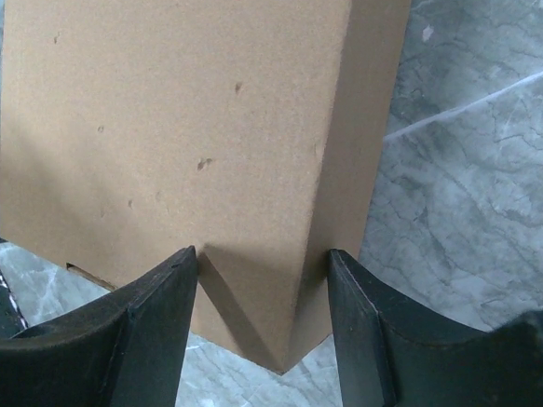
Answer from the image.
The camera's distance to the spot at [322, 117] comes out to 123mm.
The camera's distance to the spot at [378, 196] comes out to 178mm.
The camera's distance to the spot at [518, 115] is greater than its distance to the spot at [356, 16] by 30mm.
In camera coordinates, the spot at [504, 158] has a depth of 153mm.
